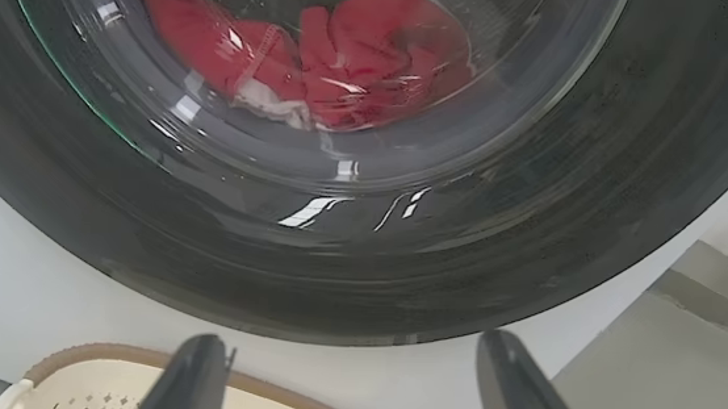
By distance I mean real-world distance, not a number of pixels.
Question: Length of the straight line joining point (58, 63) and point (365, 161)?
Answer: The 3D distance between point (58, 63) and point (365, 161) comes to 19.3 cm.

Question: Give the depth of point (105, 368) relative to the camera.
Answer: In camera coordinates, point (105, 368) has a depth of 43.3 cm.

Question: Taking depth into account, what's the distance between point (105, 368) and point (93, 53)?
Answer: Point (105, 368) and point (93, 53) sit about 21.0 cm from each other.

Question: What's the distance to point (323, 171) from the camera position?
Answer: Seen from the camera, point (323, 171) lies at a depth of 42.9 cm.

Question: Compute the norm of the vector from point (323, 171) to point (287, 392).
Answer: Measured point to point, point (323, 171) and point (287, 392) are 18.9 cm apart.

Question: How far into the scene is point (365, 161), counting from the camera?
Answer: From the lens, point (365, 161) is about 42.9 cm away.

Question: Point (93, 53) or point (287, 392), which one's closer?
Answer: Weighing point (287, 392) against point (93, 53) for camera distance, the nearer is point (93, 53).

